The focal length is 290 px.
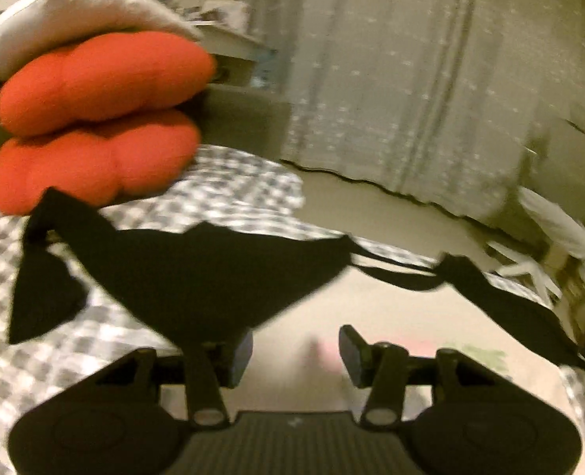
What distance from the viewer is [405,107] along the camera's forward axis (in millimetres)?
1526

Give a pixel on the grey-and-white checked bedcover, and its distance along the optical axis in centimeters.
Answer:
[100, 338], 17.1 centimeters

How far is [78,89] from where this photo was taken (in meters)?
0.24

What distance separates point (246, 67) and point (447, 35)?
1.17 m

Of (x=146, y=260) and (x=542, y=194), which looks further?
(x=542, y=194)

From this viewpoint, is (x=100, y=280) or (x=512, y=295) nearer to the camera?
(x=100, y=280)

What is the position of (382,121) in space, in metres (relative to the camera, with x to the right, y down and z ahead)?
(0.530, -0.694, 1.601)

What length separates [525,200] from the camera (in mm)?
999

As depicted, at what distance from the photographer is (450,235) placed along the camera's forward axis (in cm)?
150.5

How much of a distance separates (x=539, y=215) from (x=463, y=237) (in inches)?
23.05

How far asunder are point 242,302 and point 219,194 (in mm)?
227

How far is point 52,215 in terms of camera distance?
0.23m

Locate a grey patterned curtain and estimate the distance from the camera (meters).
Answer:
(416,102), 1.486 meters

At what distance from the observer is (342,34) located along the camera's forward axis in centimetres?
138.3

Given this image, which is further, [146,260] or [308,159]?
[308,159]

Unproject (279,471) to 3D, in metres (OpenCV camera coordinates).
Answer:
(-0.002, 0.042, 0.041)

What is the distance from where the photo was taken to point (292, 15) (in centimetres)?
138.2

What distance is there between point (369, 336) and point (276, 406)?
10.1 cm

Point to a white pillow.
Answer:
(61, 19)

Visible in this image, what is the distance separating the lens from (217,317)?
0.661ft
